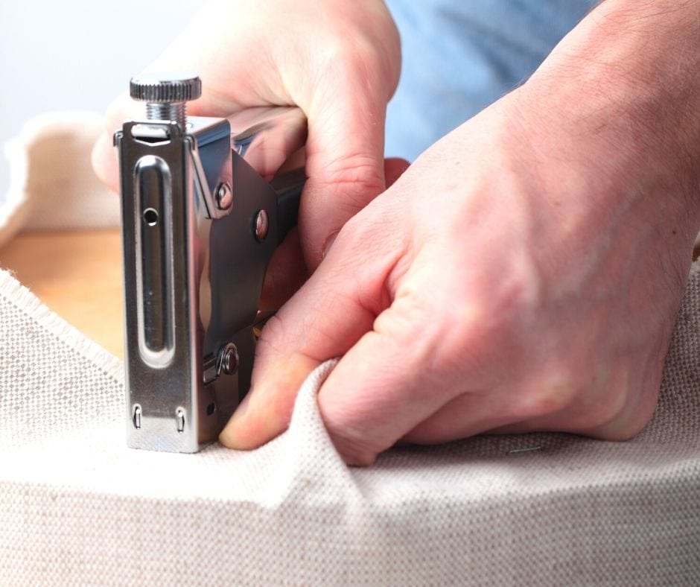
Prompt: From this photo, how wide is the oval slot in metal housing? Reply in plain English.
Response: Approximately 0.010 m.

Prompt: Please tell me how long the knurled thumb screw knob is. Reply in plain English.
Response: It's 0.019 m long.

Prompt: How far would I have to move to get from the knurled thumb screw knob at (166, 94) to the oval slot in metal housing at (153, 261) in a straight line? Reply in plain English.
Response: I get 0.044 m.

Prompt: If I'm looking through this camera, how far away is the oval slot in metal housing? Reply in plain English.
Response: Approximately 0.411 m.

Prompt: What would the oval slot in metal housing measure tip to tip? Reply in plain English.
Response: It comes to about 0.056 m.

